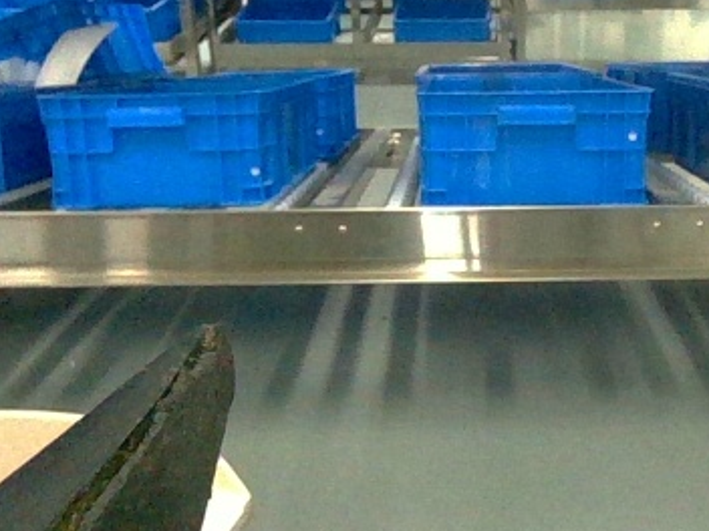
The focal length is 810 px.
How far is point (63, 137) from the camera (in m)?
1.186
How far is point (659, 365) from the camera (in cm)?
153.6
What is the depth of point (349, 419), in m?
1.394
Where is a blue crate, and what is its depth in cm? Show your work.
Pixel: (508, 137)
Opposite edges: (421, 135), (643, 135)
Size in the image = 643 - 421 = 222 px
Actual size ≈ 30.4 cm
Distance from the camera = focal length × actual size / size in the image = 810 × 30.4 / 222 = 110.9 cm
